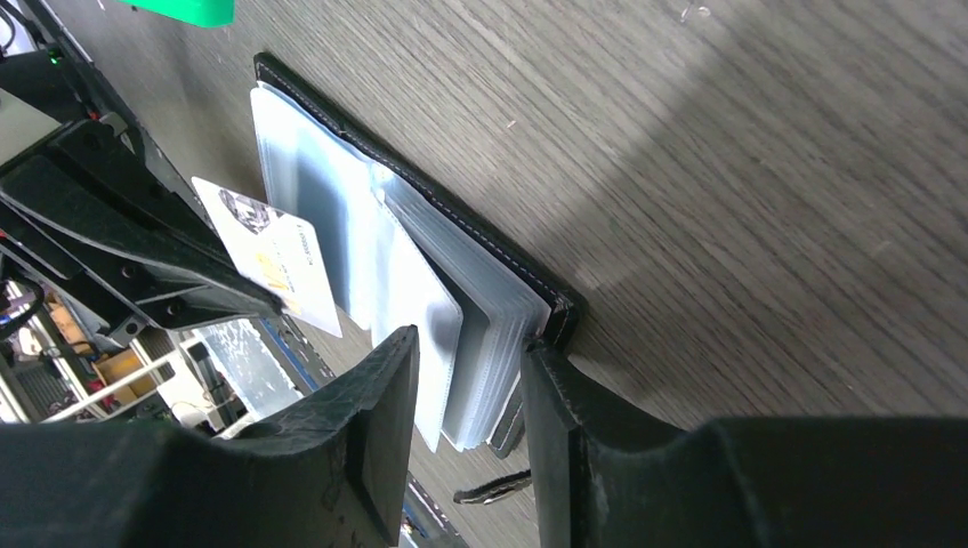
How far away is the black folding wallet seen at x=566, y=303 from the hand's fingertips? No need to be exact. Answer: about 3 centimeters
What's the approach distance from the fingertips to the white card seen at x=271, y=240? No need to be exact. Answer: about 6 centimeters
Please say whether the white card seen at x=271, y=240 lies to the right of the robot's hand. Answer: no
